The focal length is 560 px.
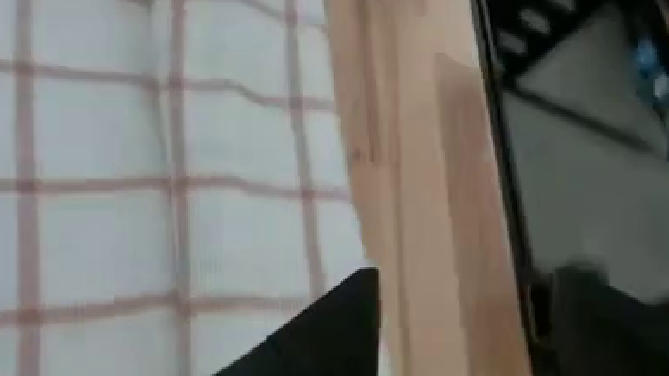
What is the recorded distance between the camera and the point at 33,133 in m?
0.270

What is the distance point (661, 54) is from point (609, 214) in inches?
47.89

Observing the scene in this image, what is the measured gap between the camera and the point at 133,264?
0.855ft

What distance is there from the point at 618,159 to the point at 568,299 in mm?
2470

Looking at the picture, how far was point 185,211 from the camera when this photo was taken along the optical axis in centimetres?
28.3

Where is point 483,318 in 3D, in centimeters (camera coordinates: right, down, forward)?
(9.3, 8.1, 33.7)

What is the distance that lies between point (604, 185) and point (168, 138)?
2.162 metres

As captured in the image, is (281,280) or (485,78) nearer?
(281,280)

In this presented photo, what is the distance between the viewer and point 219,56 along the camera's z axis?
13.34 inches

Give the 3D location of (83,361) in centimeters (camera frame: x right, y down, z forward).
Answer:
(-9.7, 6.9, 23.5)

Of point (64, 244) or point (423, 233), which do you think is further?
point (423, 233)

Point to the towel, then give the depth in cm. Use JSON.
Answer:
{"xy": [90, 181], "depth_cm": 27.0}

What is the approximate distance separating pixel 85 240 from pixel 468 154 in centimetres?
25.5

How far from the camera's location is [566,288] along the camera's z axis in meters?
0.093

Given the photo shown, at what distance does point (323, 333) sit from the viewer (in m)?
0.076

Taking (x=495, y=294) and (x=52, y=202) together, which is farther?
(x=495, y=294)

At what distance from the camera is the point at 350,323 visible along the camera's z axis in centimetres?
8.0

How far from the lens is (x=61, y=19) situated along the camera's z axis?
304 millimetres
